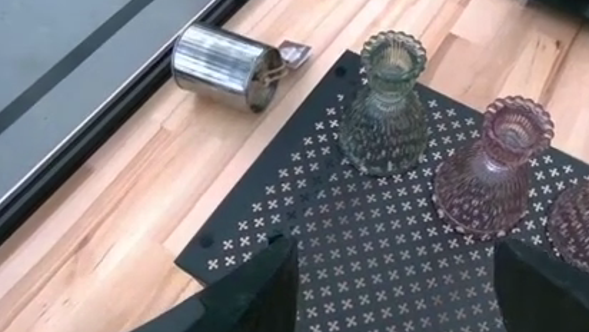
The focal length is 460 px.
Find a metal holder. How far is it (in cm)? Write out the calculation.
Location: (229, 67)
Edges: (173, 48), (276, 85)
Apparent span = sqrt((276 - 173)^2 + (85 - 48)^2) = 109 px
Physical span ≈ 11.3 cm
Distance = focal length * physical span / apparent span = 460 * 11.3 / 109 = 47.7 cm
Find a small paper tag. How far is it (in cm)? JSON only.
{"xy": [295, 52], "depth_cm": 55.9}
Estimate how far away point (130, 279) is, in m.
0.433
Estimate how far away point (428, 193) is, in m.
0.330
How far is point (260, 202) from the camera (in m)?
0.322
